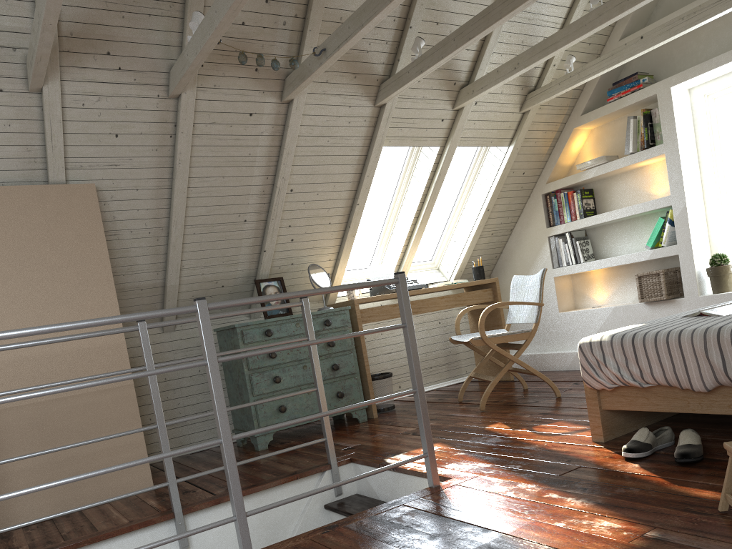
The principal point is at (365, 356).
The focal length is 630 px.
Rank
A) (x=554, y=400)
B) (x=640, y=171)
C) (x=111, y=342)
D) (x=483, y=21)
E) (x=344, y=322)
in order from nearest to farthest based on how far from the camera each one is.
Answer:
1. (x=483, y=21)
2. (x=111, y=342)
3. (x=554, y=400)
4. (x=344, y=322)
5. (x=640, y=171)

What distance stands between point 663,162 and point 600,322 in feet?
3.85

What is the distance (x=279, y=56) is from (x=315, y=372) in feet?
5.25

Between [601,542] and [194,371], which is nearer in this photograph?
[601,542]

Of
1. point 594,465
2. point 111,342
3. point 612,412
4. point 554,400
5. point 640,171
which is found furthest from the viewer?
point 640,171

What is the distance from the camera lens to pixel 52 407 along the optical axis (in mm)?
2937

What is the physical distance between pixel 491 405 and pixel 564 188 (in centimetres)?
195

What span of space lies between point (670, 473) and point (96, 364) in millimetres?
2532

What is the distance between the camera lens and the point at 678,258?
430 cm

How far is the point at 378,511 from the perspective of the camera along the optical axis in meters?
2.21

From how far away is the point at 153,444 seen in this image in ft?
13.0

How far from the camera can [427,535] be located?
189cm

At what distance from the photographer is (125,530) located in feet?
8.40

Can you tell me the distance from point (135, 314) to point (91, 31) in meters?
1.58

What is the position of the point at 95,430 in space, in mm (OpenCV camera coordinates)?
(-1305, 359, 3032)

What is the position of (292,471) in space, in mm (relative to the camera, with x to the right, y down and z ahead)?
(-360, 561, 3059)

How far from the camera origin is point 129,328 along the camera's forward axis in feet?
8.51

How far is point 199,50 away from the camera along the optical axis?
260 centimetres

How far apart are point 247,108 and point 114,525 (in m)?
2.14

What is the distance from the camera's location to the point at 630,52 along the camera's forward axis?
356 cm

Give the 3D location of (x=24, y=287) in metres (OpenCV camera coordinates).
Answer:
(-1.57, -0.32, 2.89)

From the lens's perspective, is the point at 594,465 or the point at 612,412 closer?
the point at 594,465

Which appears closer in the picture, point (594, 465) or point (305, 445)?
point (594, 465)
